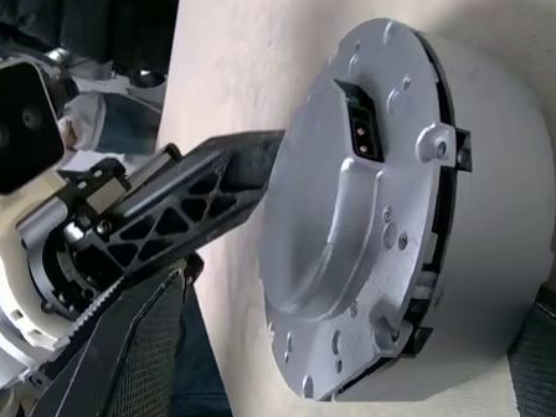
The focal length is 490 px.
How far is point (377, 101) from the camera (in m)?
0.096
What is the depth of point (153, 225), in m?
0.160
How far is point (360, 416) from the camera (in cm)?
15.7
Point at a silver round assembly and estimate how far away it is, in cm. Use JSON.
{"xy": [407, 258], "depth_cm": 7.9}
